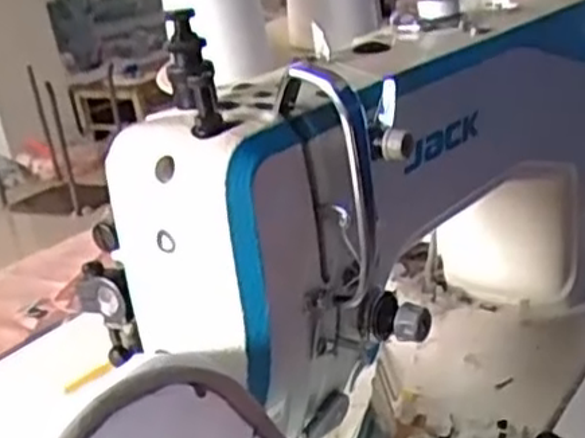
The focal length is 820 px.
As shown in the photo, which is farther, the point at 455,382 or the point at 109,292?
the point at 455,382

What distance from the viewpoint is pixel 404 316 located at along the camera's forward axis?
1.226 ft

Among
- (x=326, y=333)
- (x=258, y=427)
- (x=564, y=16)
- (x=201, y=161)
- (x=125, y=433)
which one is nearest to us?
(x=125, y=433)

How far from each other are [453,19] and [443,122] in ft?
0.292

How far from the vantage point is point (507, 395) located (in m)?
0.512

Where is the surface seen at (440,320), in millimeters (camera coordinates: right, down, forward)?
(113, 78, 620)

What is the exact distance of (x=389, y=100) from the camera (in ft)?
1.215

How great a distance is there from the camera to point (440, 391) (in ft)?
1.741

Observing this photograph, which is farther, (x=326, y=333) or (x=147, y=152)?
(x=326, y=333)

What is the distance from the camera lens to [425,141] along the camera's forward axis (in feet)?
1.324

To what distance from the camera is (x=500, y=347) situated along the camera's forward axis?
569 mm

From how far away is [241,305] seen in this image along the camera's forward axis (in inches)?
12.98

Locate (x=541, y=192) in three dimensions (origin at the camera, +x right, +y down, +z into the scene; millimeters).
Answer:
(172, -18, 556)

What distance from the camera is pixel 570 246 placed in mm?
585

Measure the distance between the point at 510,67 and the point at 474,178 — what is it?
0.237ft

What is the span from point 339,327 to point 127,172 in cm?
11.8

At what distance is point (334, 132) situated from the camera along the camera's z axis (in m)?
0.337

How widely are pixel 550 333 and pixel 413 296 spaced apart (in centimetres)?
12.4

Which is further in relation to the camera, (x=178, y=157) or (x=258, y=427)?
(x=178, y=157)

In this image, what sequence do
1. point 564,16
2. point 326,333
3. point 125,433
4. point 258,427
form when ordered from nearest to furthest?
point 125,433 → point 258,427 → point 326,333 → point 564,16

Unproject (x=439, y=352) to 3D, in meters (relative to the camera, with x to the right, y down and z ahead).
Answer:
(0.104, 0.096, 0.580)

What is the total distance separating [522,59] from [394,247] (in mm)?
165

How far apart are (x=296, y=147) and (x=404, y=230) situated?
85 millimetres
